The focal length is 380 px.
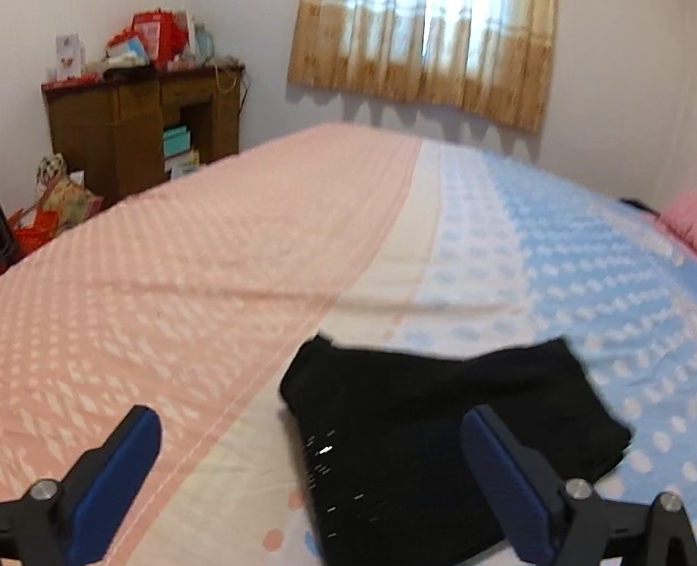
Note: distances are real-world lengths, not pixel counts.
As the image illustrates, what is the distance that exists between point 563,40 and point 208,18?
89.91 inches

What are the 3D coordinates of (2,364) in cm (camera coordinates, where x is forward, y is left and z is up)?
(22.0, 29.8, -6.7)

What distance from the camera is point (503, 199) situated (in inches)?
33.55

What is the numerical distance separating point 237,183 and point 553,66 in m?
2.093

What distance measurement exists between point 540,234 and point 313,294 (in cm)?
53.3

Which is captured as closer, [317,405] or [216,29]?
[317,405]

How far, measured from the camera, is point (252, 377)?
283mm

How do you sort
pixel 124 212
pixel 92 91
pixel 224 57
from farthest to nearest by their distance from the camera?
1. pixel 224 57
2. pixel 92 91
3. pixel 124 212

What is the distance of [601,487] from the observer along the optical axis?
0.773 ft

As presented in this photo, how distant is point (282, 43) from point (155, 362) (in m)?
2.413

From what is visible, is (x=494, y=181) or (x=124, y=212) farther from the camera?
(x=494, y=181)

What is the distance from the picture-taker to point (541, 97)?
179.6 centimetres

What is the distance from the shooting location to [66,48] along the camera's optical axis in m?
1.171

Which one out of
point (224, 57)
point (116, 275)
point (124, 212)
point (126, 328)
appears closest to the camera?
point (126, 328)

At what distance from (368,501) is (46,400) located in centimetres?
24.0

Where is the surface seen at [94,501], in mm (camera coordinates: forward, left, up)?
(57, 53, -46)

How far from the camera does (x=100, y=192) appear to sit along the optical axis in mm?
1511

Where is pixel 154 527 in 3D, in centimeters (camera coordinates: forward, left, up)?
(16.2, 10.8, -14.0)

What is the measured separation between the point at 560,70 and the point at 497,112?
52.2 cm

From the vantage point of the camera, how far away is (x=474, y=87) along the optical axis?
6.183 feet

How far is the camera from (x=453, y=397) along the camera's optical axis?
0.866 feet

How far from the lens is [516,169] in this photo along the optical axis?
125.2 centimetres

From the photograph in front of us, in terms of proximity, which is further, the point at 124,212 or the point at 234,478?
the point at 124,212
